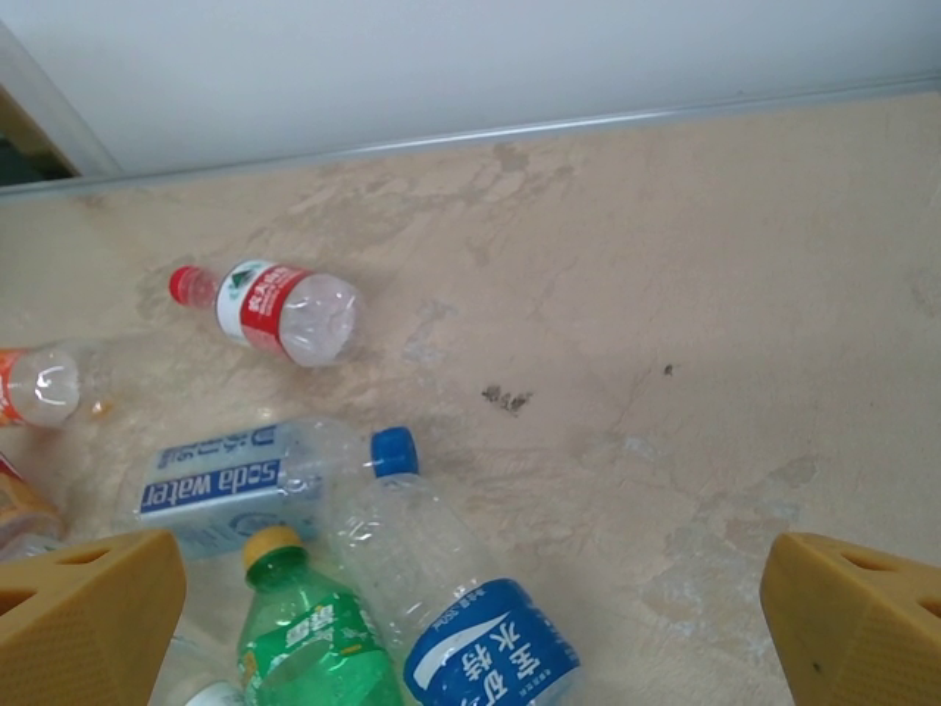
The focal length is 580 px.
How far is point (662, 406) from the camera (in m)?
0.336
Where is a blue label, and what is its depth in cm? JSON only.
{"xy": [250, 477], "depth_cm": 29.8}
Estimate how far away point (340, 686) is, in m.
0.235
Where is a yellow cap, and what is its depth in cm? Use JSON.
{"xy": [262, 543], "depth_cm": 29.7}
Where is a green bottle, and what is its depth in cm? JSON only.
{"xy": [312, 650], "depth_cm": 24.3}
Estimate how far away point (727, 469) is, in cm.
30.6
